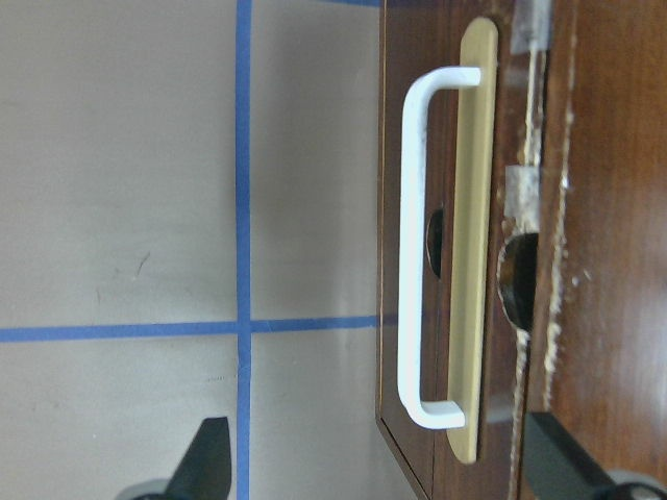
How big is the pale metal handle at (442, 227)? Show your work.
Physical size ≈ 16.7 cm
Opposite edges: (432, 429), (450, 67)
Size in pixels = √((450 − 432)² + (429 − 67)²) = 362 px
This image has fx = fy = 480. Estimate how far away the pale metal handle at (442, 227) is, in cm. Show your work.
Depth = focal length × physical size / size in pixels = 480 × 16.7 / 362 = 22.1 cm
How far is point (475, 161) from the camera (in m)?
0.214
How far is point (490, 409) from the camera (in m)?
0.217
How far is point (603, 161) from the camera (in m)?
0.168
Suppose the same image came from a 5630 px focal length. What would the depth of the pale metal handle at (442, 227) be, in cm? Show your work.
Depth = focal length × physical size / size in pixels = 5630 × 16.7 / 362 = 259.7 cm
